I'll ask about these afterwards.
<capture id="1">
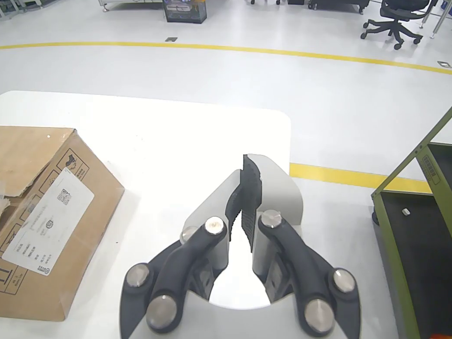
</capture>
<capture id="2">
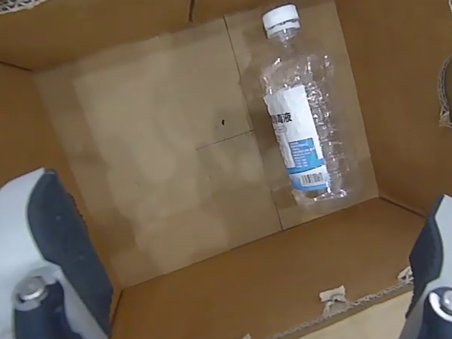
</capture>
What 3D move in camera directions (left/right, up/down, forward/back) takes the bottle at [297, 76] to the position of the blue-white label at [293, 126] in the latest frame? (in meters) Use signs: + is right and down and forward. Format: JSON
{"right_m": -0.003, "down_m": 0.042, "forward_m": 0.002}
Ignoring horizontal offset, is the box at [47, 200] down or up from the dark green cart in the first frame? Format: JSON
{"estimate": "up"}
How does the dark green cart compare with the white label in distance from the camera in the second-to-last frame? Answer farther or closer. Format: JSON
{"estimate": "farther"}
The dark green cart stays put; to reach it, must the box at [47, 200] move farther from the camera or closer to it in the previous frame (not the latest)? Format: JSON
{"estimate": "farther"}
